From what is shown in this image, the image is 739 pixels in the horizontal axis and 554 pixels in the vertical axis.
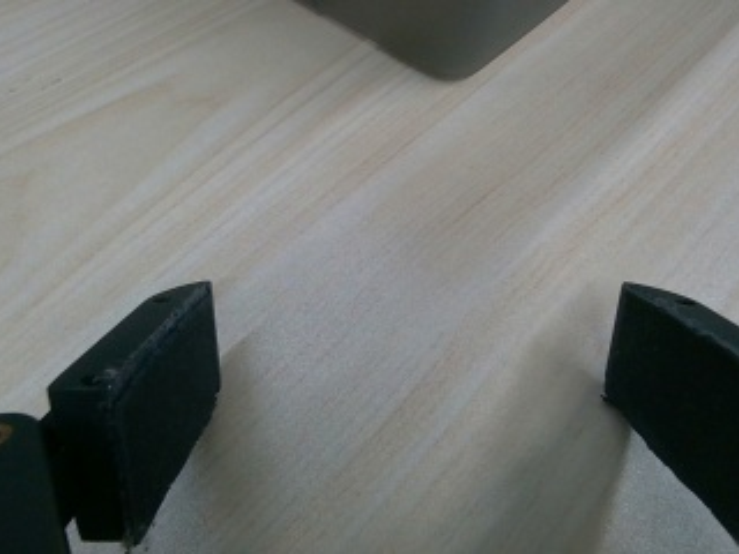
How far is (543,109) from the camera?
140 mm

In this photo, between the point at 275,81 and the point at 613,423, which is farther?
the point at 275,81

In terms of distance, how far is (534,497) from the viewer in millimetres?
93

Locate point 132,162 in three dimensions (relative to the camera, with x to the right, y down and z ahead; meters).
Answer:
(-0.062, -0.030, 0.130)

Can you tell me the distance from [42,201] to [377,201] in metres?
0.084

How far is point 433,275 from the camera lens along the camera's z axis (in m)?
0.115

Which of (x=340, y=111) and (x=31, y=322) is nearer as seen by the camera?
(x=31, y=322)

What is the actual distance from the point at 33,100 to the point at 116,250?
6.2 centimetres

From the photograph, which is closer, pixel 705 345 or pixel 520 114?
pixel 705 345

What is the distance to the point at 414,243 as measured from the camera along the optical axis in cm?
11.9

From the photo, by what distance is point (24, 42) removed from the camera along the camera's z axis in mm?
153

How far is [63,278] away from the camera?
114mm

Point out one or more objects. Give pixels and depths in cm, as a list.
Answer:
- bin [444,35]: 13.2 cm

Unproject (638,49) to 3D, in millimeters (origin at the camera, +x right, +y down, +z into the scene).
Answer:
(82, -70, 152)

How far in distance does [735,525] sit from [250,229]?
4.07 inches

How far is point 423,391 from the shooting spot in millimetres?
102

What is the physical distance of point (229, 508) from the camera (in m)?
0.092

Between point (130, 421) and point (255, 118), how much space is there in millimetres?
97
